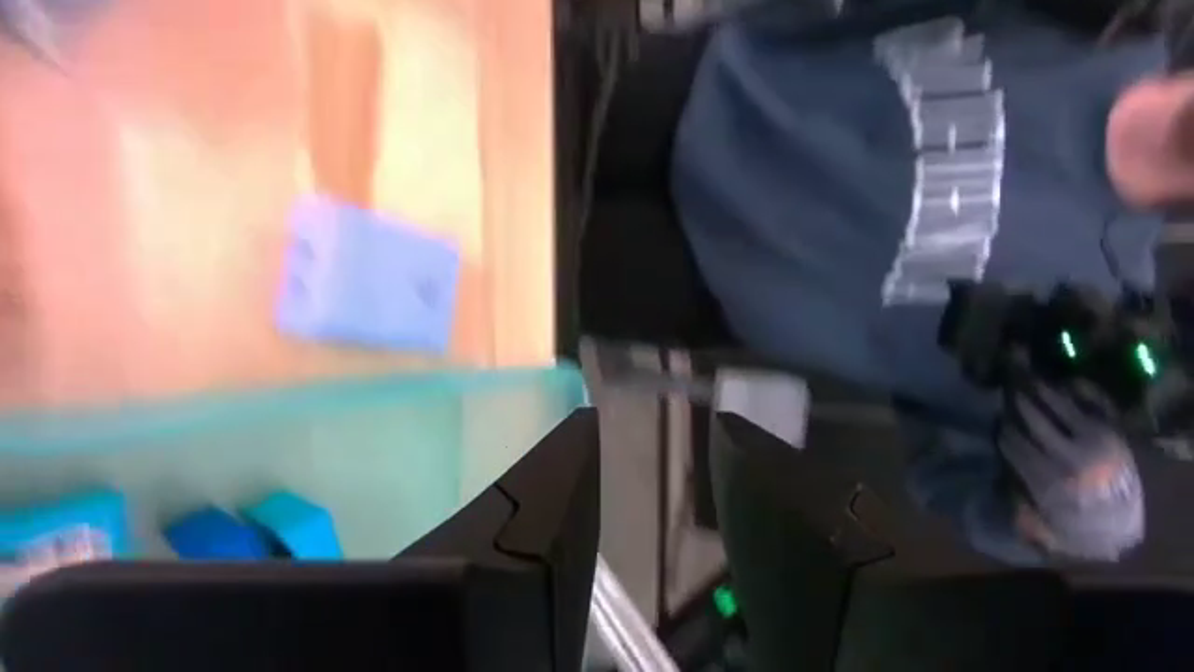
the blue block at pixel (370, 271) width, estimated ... 47 mm
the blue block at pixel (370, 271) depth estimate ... 215 mm
